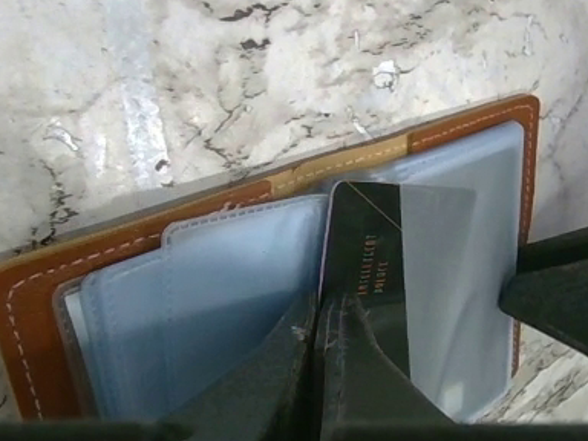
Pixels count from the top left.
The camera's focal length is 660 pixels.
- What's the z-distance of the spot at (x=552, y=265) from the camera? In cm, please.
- ~19.7cm.
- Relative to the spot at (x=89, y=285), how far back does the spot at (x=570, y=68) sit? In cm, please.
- ~8.9cm.
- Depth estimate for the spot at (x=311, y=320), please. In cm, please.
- ~12.5cm.
